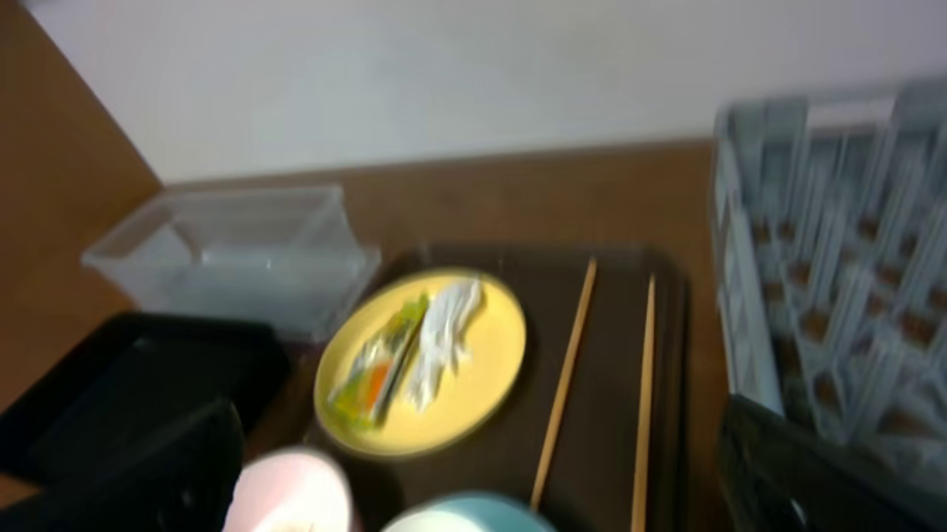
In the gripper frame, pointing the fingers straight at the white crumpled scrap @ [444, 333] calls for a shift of 2.3 cm left and 15.2 cm down.
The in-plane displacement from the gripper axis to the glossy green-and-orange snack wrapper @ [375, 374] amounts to 8.3 cm left and 18.7 cm down.
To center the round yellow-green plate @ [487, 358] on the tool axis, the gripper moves 1.3 cm right and 16.6 cm down.
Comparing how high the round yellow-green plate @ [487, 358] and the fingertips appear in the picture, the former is higher.
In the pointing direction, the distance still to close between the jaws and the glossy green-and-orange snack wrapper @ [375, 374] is 26.3 cm.
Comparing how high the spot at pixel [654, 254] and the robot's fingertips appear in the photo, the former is higher.
